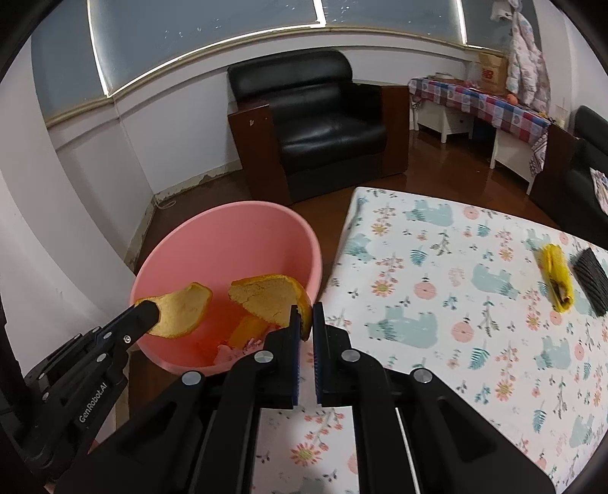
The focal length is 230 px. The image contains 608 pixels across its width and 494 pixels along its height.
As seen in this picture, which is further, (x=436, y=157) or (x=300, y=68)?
(x=436, y=157)

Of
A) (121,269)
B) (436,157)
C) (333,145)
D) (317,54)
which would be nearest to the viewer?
(121,269)

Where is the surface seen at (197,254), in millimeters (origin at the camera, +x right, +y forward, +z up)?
(-155, 311, -5)

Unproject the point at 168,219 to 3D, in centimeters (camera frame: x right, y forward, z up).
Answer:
(-93.7, 140.2, 21.6)

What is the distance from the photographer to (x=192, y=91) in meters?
1.195

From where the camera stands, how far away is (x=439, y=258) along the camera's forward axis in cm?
23.1

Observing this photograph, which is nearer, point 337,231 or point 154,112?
point 337,231

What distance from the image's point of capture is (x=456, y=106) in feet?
4.041

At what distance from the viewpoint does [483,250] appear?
0.731 feet

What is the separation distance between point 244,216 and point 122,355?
0.243m

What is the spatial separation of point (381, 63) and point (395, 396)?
6.937 ft

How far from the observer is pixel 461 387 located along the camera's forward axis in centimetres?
13.6

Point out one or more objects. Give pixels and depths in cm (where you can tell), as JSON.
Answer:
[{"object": "pink bin", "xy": [228, 236], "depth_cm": 32.2}, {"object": "yellow wrapper", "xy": [557, 279]}, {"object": "black armchair", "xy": [323, 125], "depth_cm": 107.6}, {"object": "table", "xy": [437, 334], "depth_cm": 17.6}]

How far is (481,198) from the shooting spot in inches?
40.72

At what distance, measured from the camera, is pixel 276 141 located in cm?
94.7

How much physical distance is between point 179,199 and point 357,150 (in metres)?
1.324

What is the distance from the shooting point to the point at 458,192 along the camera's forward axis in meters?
1.098

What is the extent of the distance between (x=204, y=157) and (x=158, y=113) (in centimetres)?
52.7
